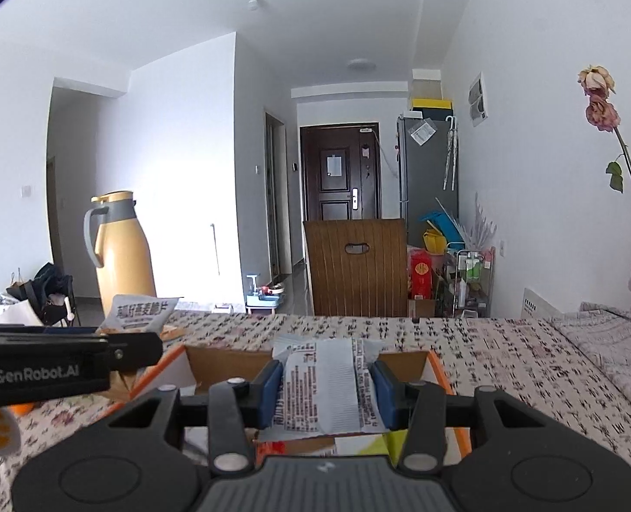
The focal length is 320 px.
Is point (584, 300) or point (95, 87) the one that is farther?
point (95, 87)

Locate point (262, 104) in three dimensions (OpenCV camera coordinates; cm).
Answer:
(-59.9, -172.7, 332.5)

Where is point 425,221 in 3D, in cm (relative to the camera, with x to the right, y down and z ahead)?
(97.7, -31.9, 275.1)

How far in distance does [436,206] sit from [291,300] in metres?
1.709

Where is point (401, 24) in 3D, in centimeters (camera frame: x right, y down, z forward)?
(76.1, -221.0, 237.3)

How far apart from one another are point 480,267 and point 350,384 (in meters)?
1.962

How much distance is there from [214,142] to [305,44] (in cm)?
147.1

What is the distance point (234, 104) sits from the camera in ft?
8.637

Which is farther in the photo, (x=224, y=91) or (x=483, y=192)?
(x=224, y=91)

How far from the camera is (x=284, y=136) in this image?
4069 millimetres

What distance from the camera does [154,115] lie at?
2777 millimetres

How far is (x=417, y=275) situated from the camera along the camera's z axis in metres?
1.863

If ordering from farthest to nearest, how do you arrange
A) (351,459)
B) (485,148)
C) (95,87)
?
1. (95,87)
2. (485,148)
3. (351,459)

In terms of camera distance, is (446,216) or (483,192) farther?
(446,216)

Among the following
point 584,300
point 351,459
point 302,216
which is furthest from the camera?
point 302,216

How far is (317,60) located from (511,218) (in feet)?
9.780

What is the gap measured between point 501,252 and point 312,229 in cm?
124.6

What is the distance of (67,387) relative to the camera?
7.5 cm

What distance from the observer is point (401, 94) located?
4.148 metres

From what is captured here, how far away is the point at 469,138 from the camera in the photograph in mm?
2306

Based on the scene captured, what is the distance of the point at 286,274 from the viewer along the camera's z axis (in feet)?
13.624

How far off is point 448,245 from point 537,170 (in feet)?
4.241

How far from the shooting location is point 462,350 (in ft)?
1.603
